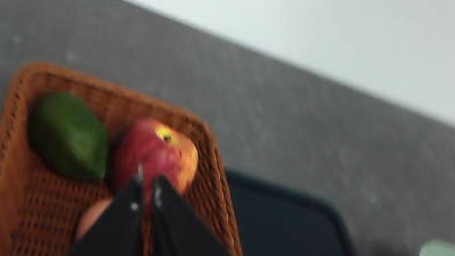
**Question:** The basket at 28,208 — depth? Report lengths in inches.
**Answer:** 15.6

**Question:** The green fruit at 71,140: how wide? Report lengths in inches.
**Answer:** 2.6

